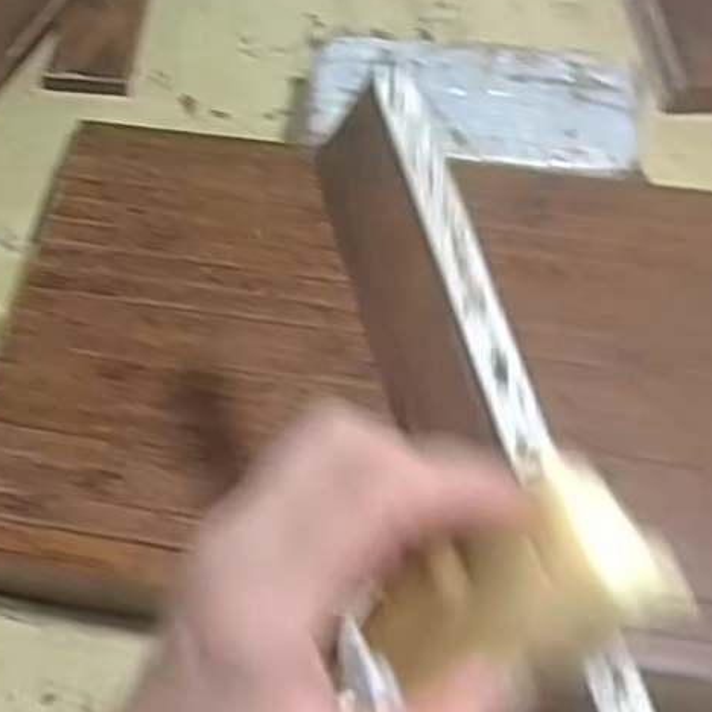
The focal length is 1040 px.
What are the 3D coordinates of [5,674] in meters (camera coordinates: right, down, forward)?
(-0.172, 0.153, 0.519)

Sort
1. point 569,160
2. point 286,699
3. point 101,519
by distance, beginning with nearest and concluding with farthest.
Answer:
point 286,699 → point 101,519 → point 569,160

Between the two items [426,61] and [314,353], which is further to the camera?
[426,61]

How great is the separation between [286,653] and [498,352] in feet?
0.356

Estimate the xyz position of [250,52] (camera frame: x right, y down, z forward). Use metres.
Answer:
(-0.078, -0.224, 0.742)

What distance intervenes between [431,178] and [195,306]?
25.2 centimetres

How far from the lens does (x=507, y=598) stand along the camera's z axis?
27.9cm

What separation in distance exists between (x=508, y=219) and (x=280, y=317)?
0.146m

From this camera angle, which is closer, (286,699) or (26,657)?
(286,699)

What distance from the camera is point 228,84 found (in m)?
0.726

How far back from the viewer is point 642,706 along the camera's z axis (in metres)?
0.300

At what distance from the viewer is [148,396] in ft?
1.721

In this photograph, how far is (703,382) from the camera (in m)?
0.562

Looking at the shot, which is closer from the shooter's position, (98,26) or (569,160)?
(569,160)

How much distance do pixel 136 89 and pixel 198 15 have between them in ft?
0.296

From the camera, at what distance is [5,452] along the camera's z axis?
1.654ft

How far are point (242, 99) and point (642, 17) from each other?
0.984 feet

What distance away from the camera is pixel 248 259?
0.576 metres

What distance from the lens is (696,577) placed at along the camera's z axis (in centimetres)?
50.7

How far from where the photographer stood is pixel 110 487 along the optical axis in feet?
1.651

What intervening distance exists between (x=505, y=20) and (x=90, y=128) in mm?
343

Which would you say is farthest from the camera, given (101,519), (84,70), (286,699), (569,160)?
(84,70)

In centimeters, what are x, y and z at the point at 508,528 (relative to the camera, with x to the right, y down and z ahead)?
(3.7, 4.1, 27.9)
